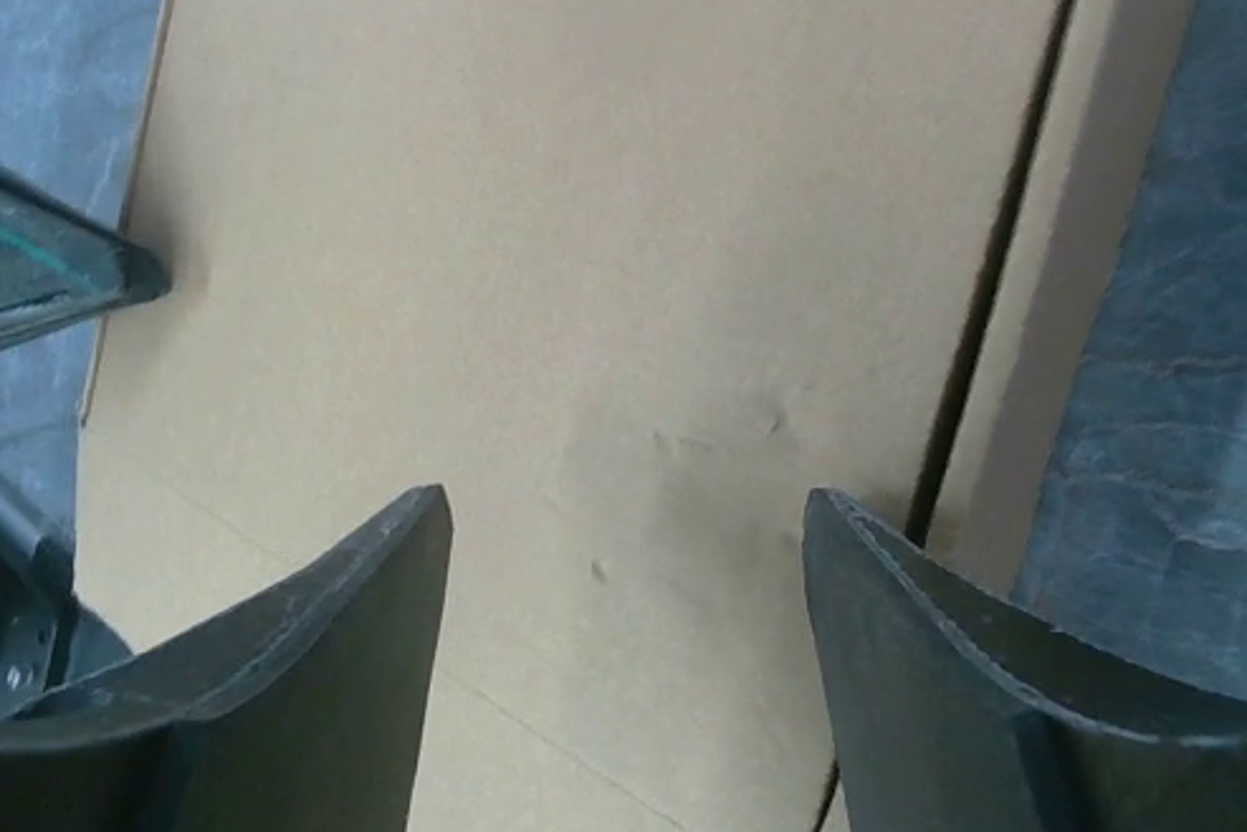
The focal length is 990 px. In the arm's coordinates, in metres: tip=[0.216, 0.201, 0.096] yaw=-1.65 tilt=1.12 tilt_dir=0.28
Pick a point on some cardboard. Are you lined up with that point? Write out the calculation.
Cardboard: at (593, 142)
Spot straight below the gripper: (701, 508)
Offset right in the image ≈ -0.021 m
Offset up in the image ≈ 0.068 m
Image right, in the arm's axes = (cos(yaw), sin(yaw)) = (cos(-1.65), sin(-1.65)) = (-0.079, -0.997)
Image up, in the arm's axes = (-sin(yaw), cos(yaw)) = (0.997, -0.079)
Move = offset right · image right + offset up · image up = -0.021 · (-0.079, -0.997) + 0.068 · (0.997, -0.079) = (0.069, 0.016) m
Target = tip + move = (0.216, 0.201) + (0.069, 0.016) = (0.285, 0.217) m
Distance to move = √(0.069² + 0.016²) = 0.071 m
Lined up (within 0.02 m)? 0.071 ≥ 0.02, so no
